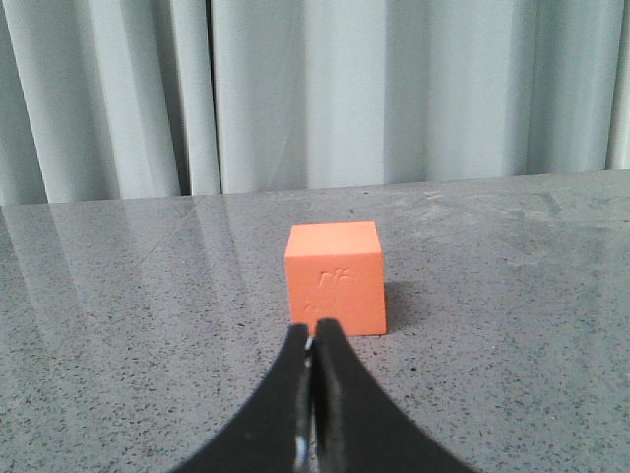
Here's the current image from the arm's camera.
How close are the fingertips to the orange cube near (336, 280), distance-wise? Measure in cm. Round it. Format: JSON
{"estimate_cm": 19}

